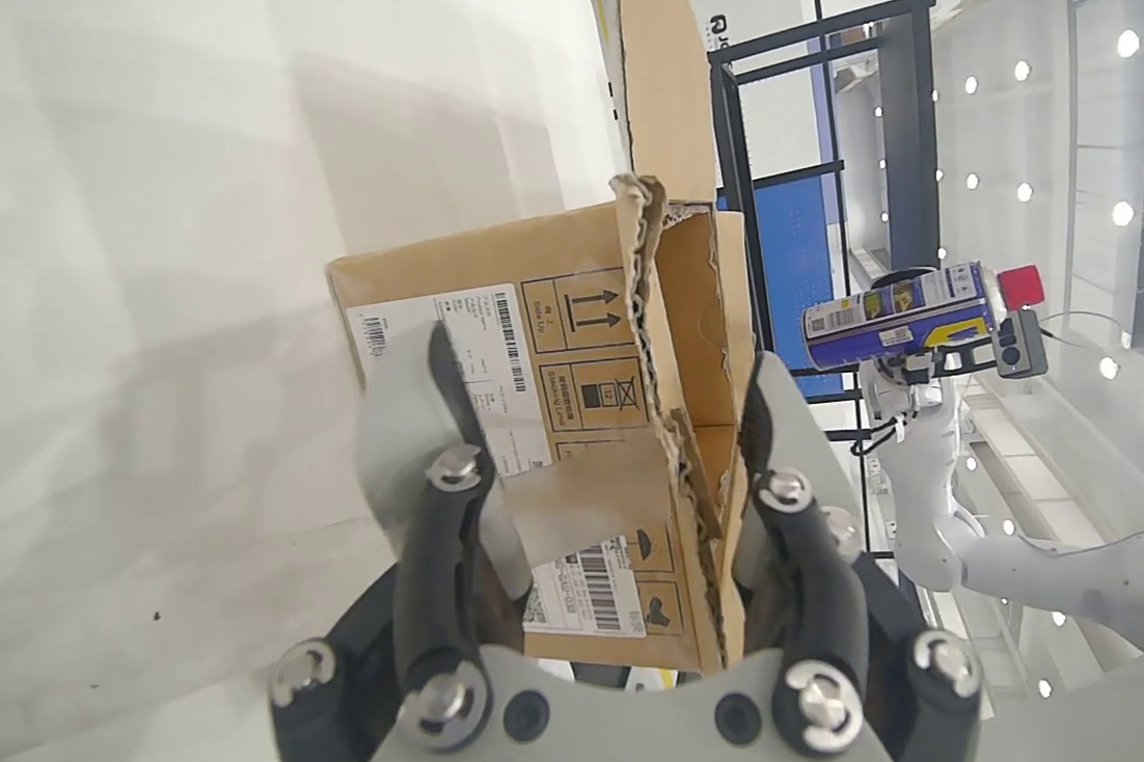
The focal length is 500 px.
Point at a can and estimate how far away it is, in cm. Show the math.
Location: (934, 309)
Opposite edges: (888, 285), (906, 352)
Apparent span = √((906 - 888)² + (352 - 285)²) = 69 px
Physical span ≈ 6.3 cm
Distance from the camera = focal length · physical span / apparent span = 500 · 6.3 / 69 = 45.7 cm
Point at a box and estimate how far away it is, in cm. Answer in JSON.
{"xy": [602, 332], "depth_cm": 20.9}
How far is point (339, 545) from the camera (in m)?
0.23
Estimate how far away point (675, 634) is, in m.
0.25
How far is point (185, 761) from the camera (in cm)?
15.2
